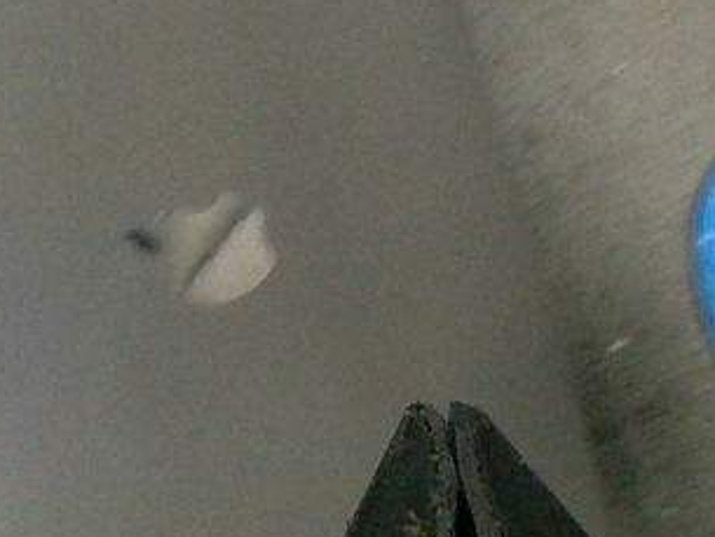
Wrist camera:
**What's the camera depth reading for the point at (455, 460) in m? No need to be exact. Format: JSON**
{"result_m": 0.09}

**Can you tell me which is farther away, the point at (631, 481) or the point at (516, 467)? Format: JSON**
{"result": "point at (631, 481)"}

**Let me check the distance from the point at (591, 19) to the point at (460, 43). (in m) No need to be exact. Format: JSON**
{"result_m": 0.07}

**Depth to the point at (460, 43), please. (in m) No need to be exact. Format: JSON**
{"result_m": 0.31}

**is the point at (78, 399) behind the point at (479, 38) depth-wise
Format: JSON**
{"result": false}

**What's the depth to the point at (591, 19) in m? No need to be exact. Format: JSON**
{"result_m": 0.35}

